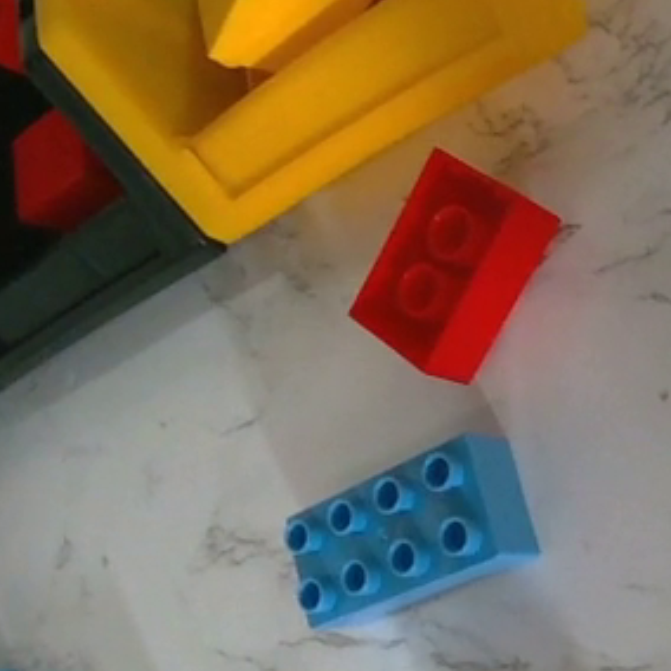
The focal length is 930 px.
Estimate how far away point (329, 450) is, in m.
0.27
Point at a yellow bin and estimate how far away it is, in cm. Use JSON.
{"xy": [235, 152], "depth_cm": 24.5}
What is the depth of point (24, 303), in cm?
30.4
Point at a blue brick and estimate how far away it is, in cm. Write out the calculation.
Pixel: (440, 520)
Edge pixels: (385, 474), (430, 596)
Size in the image = sqrt((430 - 385)**2 + (596 - 474)**2) = 130 px
True size ~ 3.2 cm
Distance from the camera = focal length * true size / size in the image = 930 * 3.2 / 130 = 22.9 cm
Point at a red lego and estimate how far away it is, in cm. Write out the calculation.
Pixel: (466, 246)
Edge pixels: (404, 358), (500, 182)
Size in the image = sqrt((500 - 404)**2 + (358 - 182)**2) = 200 px
True size ~ 4.8 cm
Distance from the camera = focal length * true size / size in the image = 930 * 4.8 / 200 = 22.3 cm
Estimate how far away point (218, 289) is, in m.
0.31
